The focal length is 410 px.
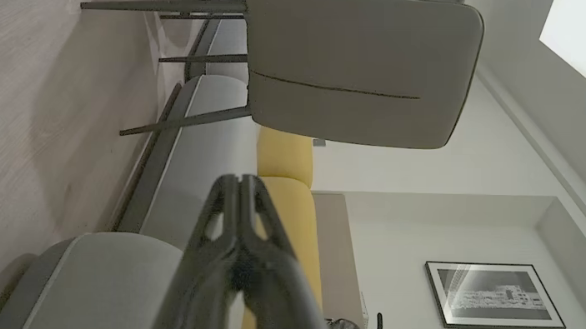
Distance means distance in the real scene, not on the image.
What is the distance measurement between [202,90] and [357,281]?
131.0cm

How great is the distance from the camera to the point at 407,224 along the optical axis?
9.226ft

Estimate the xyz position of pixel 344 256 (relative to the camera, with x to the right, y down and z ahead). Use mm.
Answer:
(279, 511, 2366)

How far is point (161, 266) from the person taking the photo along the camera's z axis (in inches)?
27.55

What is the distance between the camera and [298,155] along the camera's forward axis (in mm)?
2347

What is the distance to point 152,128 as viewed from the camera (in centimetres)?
115.9

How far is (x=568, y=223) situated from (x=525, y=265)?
34.5 centimetres

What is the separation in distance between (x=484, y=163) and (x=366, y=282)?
3.896 ft

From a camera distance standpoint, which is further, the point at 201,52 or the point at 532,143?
the point at 532,143

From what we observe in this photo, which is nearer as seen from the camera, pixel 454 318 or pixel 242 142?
pixel 242 142

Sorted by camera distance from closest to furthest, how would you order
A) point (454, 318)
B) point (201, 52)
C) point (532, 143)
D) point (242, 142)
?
1. point (242, 142)
2. point (201, 52)
3. point (454, 318)
4. point (532, 143)

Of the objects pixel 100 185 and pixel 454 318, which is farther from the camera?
pixel 454 318

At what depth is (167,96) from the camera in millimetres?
1587

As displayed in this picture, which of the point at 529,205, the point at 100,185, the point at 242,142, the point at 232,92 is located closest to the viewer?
the point at 100,185

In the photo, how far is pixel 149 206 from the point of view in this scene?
1114 mm

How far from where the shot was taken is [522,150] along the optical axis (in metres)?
3.022

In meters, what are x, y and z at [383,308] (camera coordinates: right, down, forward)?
(0.482, 0.784, 2.352)

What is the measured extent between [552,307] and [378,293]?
93.7 cm

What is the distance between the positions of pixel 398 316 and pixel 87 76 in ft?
6.685

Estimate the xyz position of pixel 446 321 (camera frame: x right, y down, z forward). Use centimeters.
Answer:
(80.3, 83.0, 230.7)

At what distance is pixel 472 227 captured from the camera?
2820mm

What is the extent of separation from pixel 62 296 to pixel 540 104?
3371mm

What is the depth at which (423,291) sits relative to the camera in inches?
96.36
